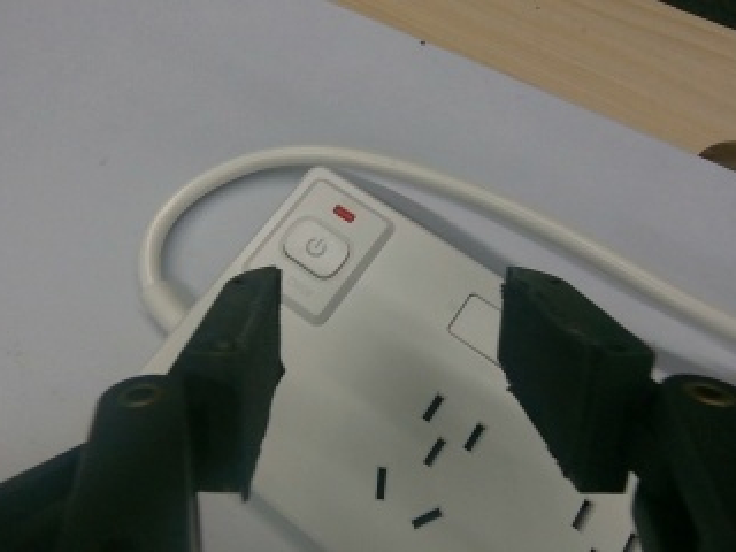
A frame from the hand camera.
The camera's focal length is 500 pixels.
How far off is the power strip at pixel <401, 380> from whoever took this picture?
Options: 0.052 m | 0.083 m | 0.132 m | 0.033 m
0.132 m
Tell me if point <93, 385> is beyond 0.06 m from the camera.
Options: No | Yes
Yes
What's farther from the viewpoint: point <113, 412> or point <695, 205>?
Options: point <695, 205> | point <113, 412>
point <695, 205>
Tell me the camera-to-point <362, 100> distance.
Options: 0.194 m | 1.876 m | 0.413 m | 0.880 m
0.194 m
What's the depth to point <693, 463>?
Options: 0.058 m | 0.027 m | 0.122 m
0.058 m
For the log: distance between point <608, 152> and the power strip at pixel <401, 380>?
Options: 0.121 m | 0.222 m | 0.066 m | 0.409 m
0.121 m
